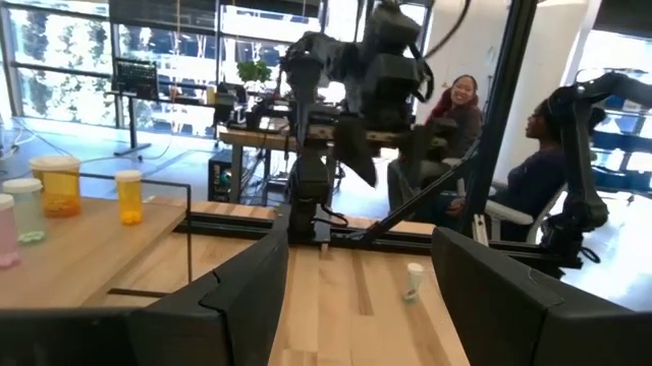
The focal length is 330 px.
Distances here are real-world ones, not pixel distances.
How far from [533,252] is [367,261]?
42.1cm

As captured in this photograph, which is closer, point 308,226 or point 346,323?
point 346,323

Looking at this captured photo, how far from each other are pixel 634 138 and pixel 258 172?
426.3 cm

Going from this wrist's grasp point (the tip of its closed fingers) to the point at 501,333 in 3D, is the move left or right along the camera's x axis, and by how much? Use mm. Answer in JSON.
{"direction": "right", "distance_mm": 27}

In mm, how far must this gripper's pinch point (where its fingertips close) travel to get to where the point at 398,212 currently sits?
620

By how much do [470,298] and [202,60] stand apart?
429.9 centimetres

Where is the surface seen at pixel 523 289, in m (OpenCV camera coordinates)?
(0.038, 0.020, 0.064)

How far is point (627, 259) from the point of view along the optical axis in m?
3.051

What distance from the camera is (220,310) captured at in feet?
0.190

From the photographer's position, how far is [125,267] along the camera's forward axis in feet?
1.035

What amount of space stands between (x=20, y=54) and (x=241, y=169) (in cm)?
363.9

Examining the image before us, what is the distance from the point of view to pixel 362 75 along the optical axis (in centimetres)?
42.3

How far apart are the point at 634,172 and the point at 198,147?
17.096 ft

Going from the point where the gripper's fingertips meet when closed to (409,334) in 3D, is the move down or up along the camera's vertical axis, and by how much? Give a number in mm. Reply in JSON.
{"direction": "down", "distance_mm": 201}

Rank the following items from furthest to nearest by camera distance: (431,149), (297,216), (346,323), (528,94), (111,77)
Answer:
(528,94)
(111,77)
(297,216)
(346,323)
(431,149)

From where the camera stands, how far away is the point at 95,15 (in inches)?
144.95

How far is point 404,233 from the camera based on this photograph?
2.604ft

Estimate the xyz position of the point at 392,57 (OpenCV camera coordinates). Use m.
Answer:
(0.069, -0.141, 0.359)

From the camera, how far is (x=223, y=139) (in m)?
1.960

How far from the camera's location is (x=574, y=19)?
371.2 centimetres

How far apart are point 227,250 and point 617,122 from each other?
490.9 centimetres

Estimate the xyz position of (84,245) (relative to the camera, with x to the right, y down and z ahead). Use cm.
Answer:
(-25.1, 6.1, 33.4)

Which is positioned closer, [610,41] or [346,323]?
[346,323]

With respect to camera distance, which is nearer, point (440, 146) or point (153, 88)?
point (440, 146)

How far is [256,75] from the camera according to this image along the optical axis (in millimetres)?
2123

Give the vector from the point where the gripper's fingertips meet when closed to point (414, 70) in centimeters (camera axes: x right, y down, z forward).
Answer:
(8.3, -14.6, 25.2)

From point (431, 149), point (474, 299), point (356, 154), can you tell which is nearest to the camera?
point (474, 299)
